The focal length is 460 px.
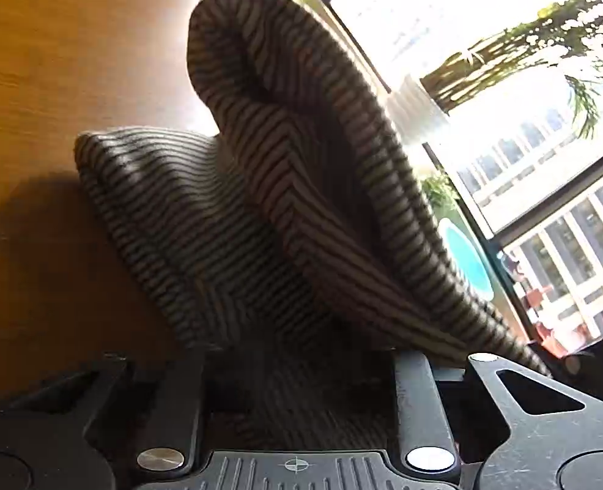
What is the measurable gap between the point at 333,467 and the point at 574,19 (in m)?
2.151

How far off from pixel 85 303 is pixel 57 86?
0.113 m

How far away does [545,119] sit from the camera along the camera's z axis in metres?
1.895

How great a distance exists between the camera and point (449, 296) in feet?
0.385

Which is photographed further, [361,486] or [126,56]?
[126,56]

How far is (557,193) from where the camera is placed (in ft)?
6.070

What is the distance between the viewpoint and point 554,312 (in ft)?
6.276

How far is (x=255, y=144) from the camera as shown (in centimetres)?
12.9

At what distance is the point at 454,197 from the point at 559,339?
0.853 metres

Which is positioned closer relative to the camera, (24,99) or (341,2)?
(24,99)

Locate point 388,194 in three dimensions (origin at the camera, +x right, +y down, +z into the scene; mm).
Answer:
(21, -12, 110)

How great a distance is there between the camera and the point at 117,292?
16.1 cm

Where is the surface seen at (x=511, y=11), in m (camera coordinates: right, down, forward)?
(0.961, -1.039, 1.722)

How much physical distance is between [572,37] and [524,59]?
259 millimetres

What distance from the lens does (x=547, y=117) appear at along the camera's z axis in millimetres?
1885

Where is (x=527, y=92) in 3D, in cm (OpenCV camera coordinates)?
(109.9, -72.4, 193.4)

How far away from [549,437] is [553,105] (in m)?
2.240

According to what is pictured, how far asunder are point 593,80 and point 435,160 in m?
0.883

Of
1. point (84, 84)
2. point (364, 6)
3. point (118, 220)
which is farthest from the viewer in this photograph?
point (364, 6)

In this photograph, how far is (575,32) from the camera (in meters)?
1.547

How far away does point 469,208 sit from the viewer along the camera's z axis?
6.794 feet

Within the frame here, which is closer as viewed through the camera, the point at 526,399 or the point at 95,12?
the point at 526,399

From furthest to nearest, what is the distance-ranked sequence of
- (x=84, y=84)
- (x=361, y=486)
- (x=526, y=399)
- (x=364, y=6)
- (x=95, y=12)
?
1. (x=364, y=6)
2. (x=95, y=12)
3. (x=84, y=84)
4. (x=526, y=399)
5. (x=361, y=486)
